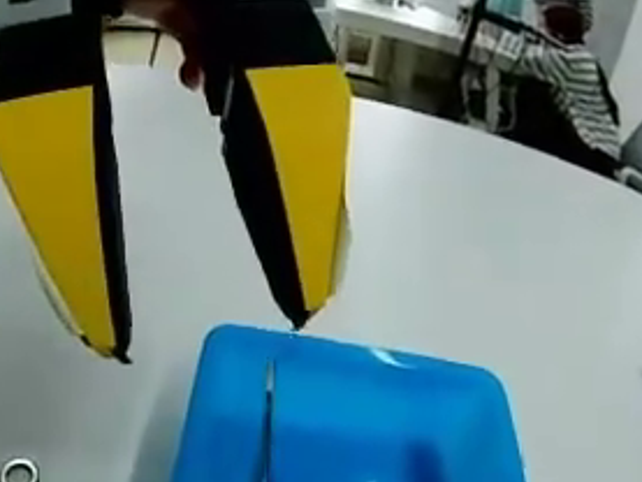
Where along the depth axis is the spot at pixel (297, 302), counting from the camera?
Close to 8.9 centimetres.
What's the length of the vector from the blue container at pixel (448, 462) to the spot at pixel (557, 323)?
18.3 centimetres
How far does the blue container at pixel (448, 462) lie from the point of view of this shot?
About 19.6 centimetres from the camera.
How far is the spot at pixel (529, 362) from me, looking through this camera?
Around 28.7 centimetres.
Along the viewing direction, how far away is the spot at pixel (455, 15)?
That's 368.9 centimetres.
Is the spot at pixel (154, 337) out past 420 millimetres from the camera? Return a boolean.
False
